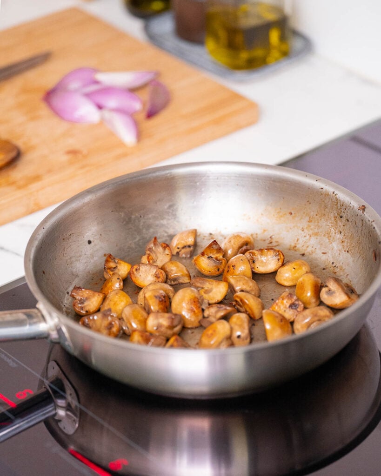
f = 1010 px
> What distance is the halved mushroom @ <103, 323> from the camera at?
73.6 cm
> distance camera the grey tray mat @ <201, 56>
111.2 cm
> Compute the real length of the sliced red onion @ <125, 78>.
6.4 cm
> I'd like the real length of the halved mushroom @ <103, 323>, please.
3.0 cm
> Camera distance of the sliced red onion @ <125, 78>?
104.0 cm
